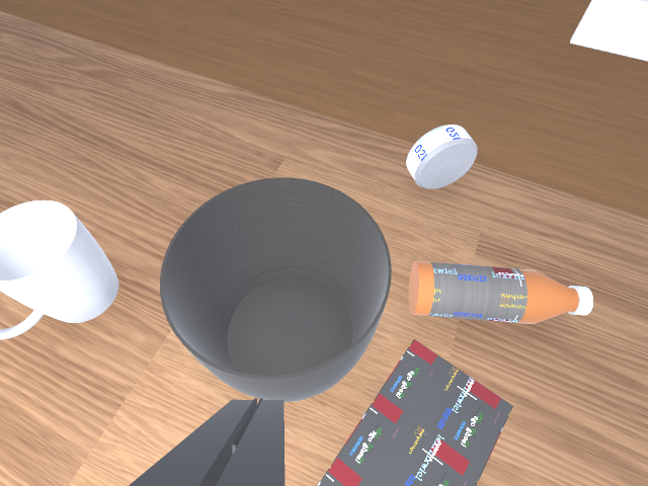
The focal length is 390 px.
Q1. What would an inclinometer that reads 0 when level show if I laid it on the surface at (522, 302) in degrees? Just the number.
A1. 40

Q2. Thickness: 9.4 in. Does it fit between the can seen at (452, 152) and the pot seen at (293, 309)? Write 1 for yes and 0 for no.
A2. 0

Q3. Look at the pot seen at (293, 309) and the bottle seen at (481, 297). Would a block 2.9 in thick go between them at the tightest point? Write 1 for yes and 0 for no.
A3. 0

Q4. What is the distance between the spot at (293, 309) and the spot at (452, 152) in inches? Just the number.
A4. 10.5

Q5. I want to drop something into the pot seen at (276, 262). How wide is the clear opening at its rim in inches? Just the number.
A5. 6.6

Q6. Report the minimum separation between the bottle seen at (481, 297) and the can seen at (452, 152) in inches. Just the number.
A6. 4.9

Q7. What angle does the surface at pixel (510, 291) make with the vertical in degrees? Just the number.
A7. 70

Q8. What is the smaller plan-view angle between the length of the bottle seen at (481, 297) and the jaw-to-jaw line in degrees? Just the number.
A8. 4

